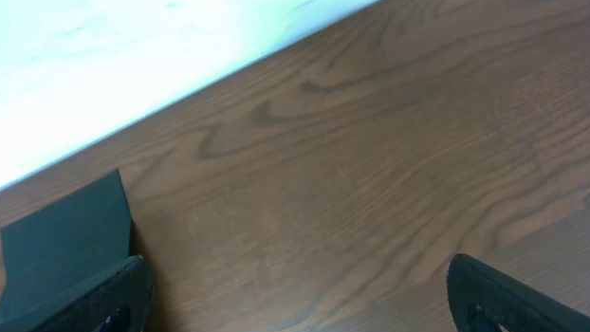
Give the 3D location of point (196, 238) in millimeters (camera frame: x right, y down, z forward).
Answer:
(-127, 94, 399)

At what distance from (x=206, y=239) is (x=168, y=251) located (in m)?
0.055

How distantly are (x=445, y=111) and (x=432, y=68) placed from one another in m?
0.061

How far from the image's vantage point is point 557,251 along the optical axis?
1.072 ft

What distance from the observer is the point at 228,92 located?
444mm

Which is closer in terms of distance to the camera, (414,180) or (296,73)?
(414,180)

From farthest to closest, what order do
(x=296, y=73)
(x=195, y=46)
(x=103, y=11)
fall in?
(x=296, y=73), (x=195, y=46), (x=103, y=11)

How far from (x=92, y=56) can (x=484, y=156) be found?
47.1 centimetres

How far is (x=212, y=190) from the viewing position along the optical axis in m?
0.411

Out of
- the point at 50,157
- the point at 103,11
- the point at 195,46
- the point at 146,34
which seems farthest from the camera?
the point at 50,157

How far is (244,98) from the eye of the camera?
437 mm

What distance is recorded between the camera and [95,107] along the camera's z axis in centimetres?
41.4

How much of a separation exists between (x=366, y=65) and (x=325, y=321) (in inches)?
12.81

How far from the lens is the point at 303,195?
1.275 ft

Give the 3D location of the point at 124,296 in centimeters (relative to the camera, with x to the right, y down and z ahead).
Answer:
(-4.5, 3.5, 8.1)

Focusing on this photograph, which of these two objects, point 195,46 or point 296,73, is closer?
point 195,46

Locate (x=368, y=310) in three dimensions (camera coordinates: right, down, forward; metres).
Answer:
(0.083, 0.163, 0.345)

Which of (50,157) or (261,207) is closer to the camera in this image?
(261,207)

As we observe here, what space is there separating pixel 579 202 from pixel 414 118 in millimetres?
197

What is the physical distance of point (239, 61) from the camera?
1.452ft

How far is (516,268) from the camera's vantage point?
32.9cm

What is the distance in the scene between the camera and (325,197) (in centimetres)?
38.3

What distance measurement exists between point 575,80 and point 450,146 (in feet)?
0.548
